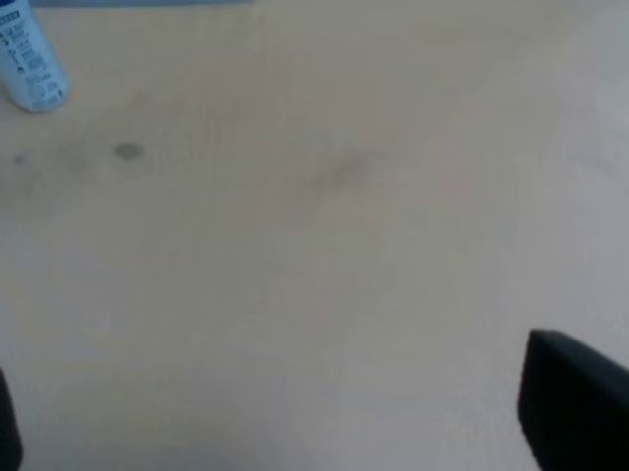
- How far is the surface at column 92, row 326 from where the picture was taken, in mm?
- The camera is 413 mm from the surface at column 92, row 326.
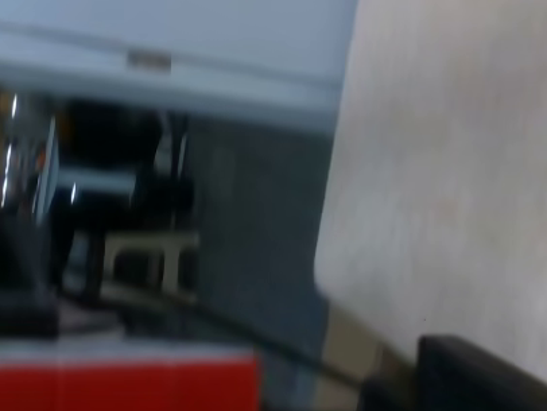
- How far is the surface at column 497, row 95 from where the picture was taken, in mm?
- The camera is 578 mm from the surface at column 497, row 95.
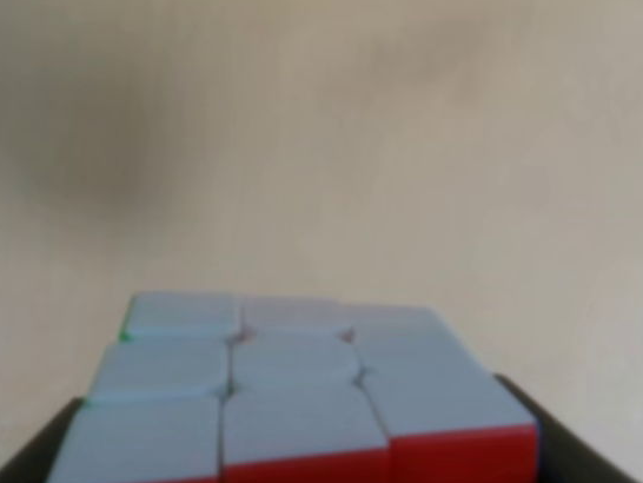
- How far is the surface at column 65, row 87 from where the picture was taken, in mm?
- The camera is 270 mm from the surface at column 65, row 87.
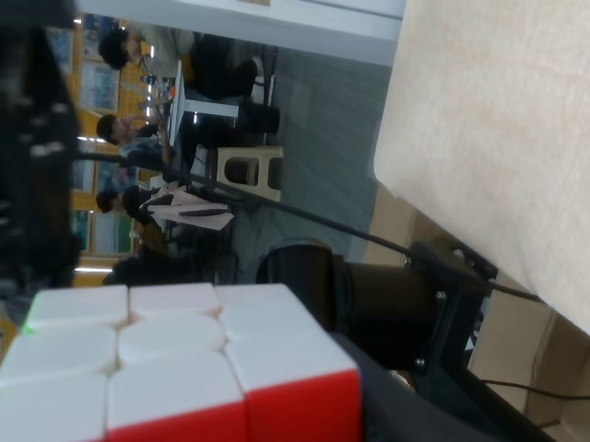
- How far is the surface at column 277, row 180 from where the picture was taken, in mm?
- The camera is 3570 mm from the surface at column 277, row 180.
